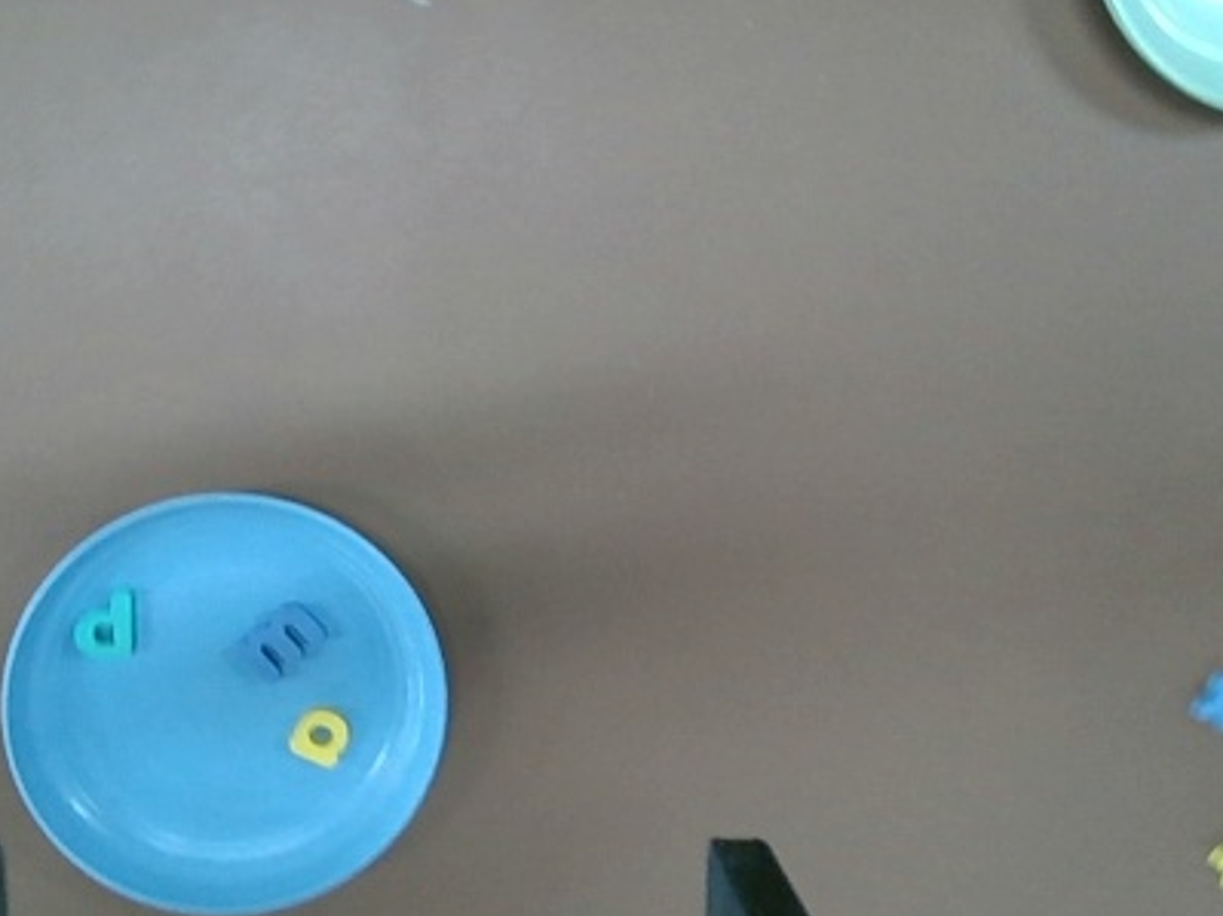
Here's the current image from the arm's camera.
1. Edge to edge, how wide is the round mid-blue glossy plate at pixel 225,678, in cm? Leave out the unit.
19.7
